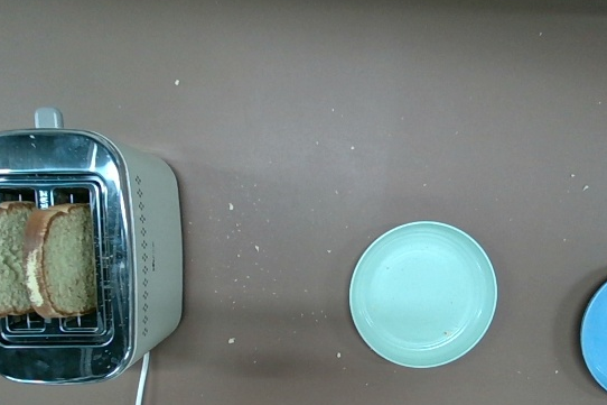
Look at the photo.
- Suppose a robot must pull the toaster, not push it, so it ends up further off-centre in the image. Which side of the toaster should the gripper hold, left or right?
A. left
B. right
- A
- Which way, left or right, should the robot turn its wrist to bring the toaster to the middle of the picture?
A. right
B. left
- B
